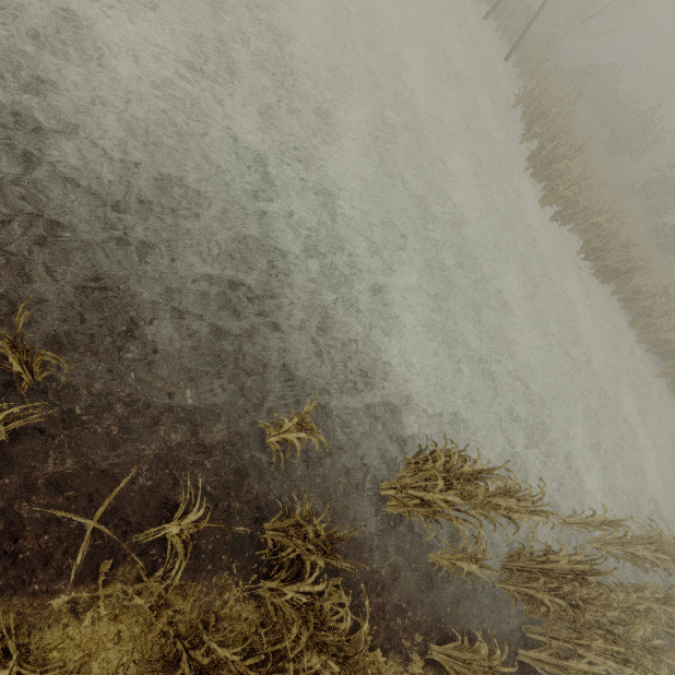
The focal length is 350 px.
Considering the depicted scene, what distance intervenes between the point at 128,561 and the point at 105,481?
2.93 ft

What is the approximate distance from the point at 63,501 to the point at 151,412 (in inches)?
47.1

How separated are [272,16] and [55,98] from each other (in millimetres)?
7264

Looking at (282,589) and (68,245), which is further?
(68,245)

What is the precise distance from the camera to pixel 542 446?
913 cm

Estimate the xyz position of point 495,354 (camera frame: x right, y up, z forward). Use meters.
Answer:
(4.33, -0.46, 9.55)

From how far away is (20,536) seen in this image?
3.45m

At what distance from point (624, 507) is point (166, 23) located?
16.9 meters

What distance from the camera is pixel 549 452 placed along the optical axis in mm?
9210

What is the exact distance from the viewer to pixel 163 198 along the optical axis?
5.69 metres

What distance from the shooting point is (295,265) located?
22.1 ft

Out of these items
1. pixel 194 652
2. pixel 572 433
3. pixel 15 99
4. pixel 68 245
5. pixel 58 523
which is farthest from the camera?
pixel 572 433

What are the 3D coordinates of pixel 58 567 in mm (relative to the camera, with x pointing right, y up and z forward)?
(-2775, -2285, 3519)

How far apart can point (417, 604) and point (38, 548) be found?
5.11 m

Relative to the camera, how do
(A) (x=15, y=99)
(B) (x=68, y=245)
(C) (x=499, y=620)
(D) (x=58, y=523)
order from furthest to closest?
(C) (x=499, y=620) → (A) (x=15, y=99) → (B) (x=68, y=245) → (D) (x=58, y=523)

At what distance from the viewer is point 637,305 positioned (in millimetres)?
16138

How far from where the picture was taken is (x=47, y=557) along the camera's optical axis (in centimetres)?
350

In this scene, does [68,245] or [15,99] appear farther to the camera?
[15,99]

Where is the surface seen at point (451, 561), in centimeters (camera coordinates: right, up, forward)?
(179, -351, 548)

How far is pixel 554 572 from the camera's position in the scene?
5926 millimetres

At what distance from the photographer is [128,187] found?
5433 mm

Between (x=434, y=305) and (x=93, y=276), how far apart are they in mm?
7046

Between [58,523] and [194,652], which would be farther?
[58,523]
